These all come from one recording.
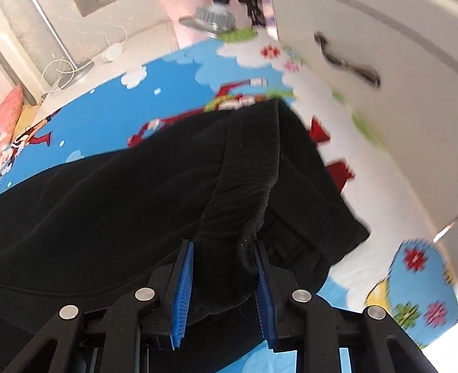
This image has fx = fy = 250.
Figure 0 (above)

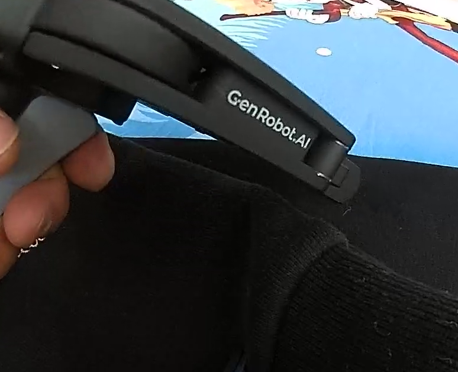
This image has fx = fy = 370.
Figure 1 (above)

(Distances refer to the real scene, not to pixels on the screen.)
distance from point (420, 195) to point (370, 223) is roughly 29 millimetres
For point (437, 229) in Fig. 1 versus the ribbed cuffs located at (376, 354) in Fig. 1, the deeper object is point (437, 229) in Fig. 1.
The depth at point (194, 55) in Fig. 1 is 78 millimetres.
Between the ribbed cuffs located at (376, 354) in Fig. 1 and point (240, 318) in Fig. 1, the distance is 59 millimetres.
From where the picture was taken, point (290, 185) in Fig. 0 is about 204 millimetres away.
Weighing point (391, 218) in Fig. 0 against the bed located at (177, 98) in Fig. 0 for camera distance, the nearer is point (391, 218) in Fig. 0.
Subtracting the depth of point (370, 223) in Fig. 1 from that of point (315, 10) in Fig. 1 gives 198 millimetres.
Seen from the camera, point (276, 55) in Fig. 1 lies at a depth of 285 millimetres.
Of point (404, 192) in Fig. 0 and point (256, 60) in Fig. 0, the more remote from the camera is point (256, 60) in Fig. 0.
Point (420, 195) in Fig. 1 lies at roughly 152 millimetres from the camera.
